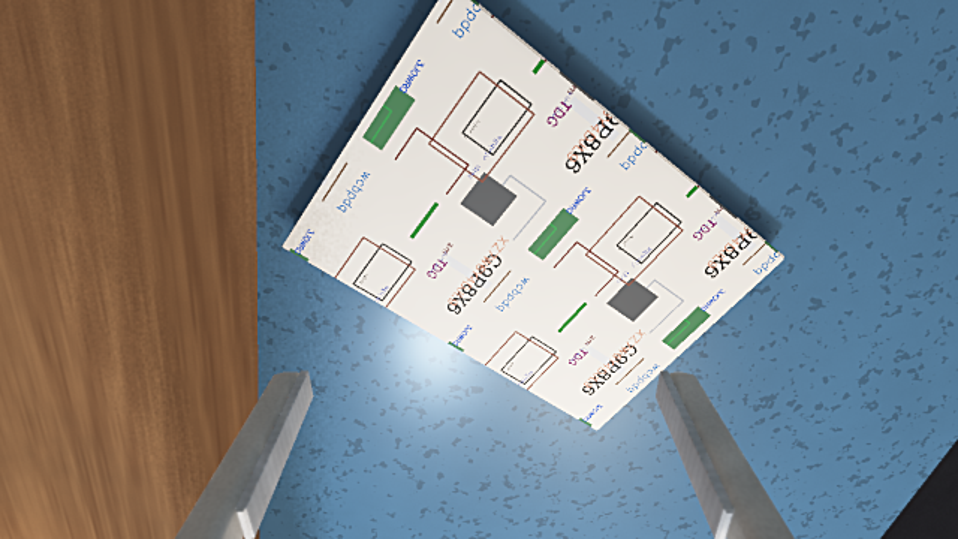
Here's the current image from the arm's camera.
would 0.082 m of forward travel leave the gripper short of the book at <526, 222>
yep
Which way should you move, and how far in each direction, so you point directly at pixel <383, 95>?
0.040 m to the left, then 0.049 m up
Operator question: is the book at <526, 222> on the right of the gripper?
yep
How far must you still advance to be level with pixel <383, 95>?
0.118 m
